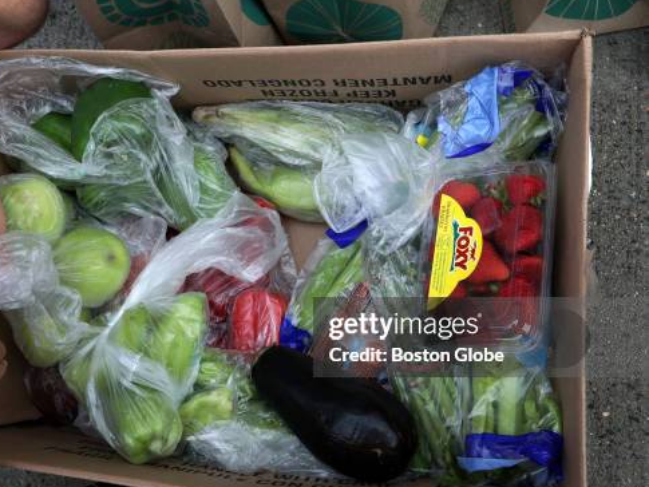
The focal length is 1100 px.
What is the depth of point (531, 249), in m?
1.231
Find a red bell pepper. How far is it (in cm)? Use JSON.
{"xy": [256, 320], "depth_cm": 137.0}
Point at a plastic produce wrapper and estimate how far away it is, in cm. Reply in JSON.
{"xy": [166, 331], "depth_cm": 129.9}
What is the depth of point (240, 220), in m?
1.376
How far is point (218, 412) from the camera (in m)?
1.311
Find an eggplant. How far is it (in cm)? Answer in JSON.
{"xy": [337, 416], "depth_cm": 122.4}
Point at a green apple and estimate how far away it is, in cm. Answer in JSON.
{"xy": [93, 264], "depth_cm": 132.5}
